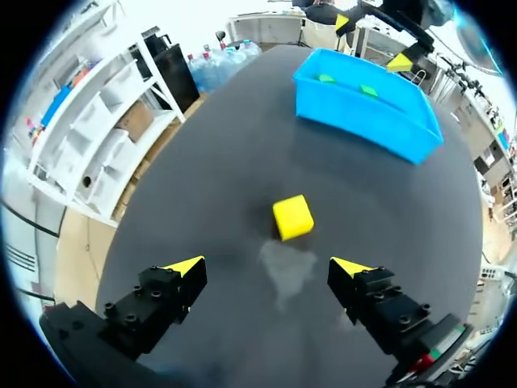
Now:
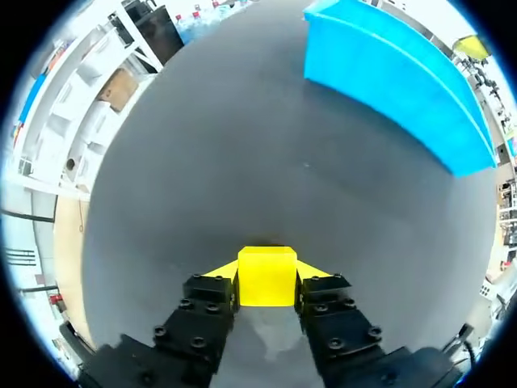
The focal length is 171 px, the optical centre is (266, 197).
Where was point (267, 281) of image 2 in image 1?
[279, 214]
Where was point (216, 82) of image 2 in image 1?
[242, 118]
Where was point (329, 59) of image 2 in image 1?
[308, 101]
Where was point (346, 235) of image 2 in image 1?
[326, 199]
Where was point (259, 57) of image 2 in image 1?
[267, 102]
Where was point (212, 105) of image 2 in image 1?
[240, 131]
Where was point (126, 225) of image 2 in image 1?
[175, 202]
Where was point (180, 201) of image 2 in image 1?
[222, 184]
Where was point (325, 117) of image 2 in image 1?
[308, 136]
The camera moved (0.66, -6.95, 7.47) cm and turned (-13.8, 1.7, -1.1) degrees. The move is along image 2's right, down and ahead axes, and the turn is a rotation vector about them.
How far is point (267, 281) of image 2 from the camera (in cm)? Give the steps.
In image 1: (279, 214)
Lens distortion: too large to triangulate
Depth ≈ 8.6 cm
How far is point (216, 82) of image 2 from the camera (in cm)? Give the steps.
In image 1: (242, 118)
Lens distortion: too large to triangulate
Depth ≈ 13.6 cm
